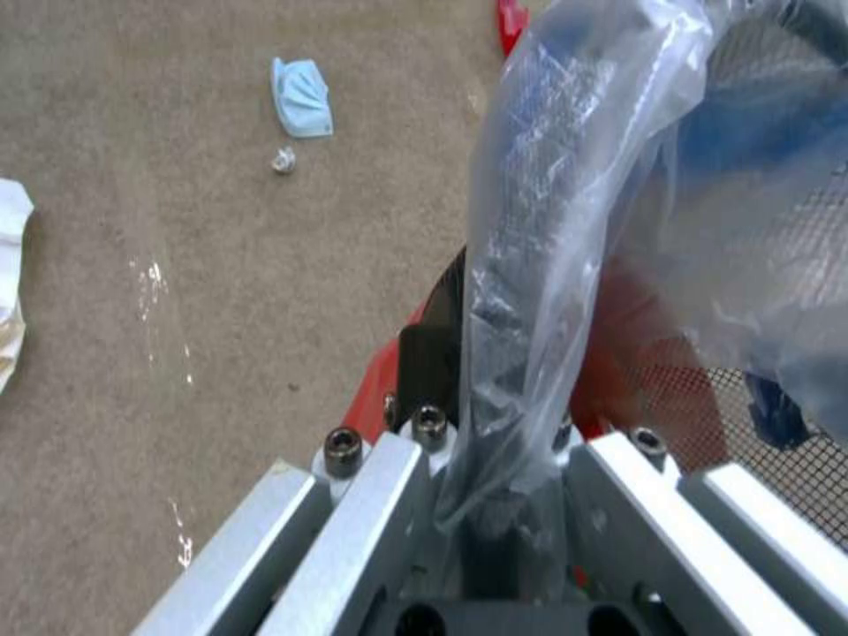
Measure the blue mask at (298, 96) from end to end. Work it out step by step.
True span ≈ 8.0 cm
Edge pixels: (274, 100), (327, 93)
Span in the image = √((327 - 274)² + (100 - 93)²) = 53 px
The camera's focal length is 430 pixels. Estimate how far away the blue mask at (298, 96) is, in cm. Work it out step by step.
Depth = focal length × true span / span in the image = 430 × 8.0 / 53 = 64.9 cm
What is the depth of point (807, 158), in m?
0.14
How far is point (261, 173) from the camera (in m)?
0.59
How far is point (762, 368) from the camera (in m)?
0.17
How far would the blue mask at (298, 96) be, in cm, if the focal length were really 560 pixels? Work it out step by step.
Depth = focal length × true span / span in the image = 560 × 8.0 / 53 = 84.5 cm
